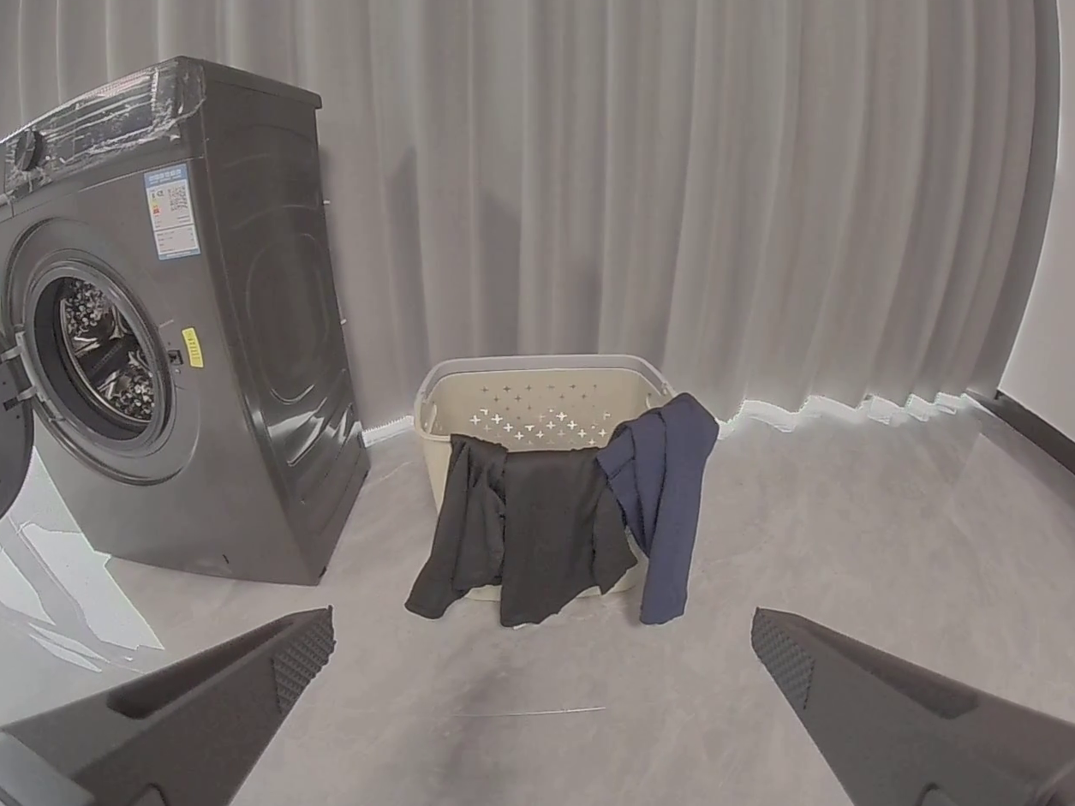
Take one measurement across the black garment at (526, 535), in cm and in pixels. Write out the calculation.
Actual size ≈ 26.5 cm
Edge pixels: (437, 525), (629, 547)
Size in pixels = √((629 − 437)² + (547 − 525)²) = 193 px
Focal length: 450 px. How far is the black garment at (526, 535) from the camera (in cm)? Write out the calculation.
Distance = focal length × actual size ÷ size in pixels = 450 × 26.5 ÷ 193 = 61.8 cm
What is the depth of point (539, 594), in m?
0.63
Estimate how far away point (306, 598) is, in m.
0.73
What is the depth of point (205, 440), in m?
0.58
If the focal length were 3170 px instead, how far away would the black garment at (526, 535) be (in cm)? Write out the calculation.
Distance = focal length × actual size ÷ size in pixels = 3170 × 26.5 ÷ 193 = 435.3 cm
